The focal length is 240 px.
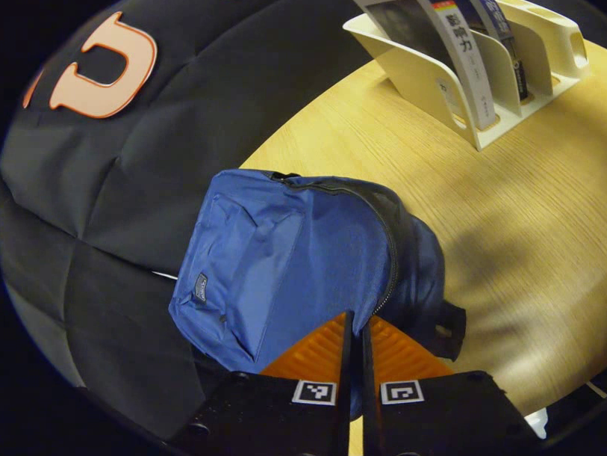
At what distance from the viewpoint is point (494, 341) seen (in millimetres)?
145

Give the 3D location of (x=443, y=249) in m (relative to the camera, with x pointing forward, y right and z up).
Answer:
(0.217, 0.144, -0.027)

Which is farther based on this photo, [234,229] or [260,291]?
[234,229]

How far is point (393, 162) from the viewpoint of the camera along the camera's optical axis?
315mm

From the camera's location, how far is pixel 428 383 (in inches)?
2.29

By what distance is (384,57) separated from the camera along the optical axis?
242mm

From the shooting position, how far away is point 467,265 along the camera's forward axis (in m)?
0.195

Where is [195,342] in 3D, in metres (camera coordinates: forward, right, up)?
(0.278, -0.159, -0.179)

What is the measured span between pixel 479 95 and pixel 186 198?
759 millimetres

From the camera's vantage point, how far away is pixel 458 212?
0.223 metres

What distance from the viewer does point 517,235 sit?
0.549 feet

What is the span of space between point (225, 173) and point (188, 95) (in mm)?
279

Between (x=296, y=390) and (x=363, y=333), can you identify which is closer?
(x=296, y=390)

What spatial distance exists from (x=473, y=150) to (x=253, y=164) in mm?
528

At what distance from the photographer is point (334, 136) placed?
436mm

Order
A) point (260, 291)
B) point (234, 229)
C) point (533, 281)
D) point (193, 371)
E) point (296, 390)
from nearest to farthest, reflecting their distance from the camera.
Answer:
point (296, 390) < point (533, 281) < point (260, 291) < point (234, 229) < point (193, 371)

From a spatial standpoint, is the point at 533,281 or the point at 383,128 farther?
the point at 383,128

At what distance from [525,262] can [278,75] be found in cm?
61.5

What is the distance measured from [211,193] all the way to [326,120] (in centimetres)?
29.7

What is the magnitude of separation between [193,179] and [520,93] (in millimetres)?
782

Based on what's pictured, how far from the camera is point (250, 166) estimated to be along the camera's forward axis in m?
0.629

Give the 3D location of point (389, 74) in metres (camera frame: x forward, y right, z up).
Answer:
(0.297, 0.126, 0.286)

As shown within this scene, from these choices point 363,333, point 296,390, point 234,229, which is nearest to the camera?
point 296,390
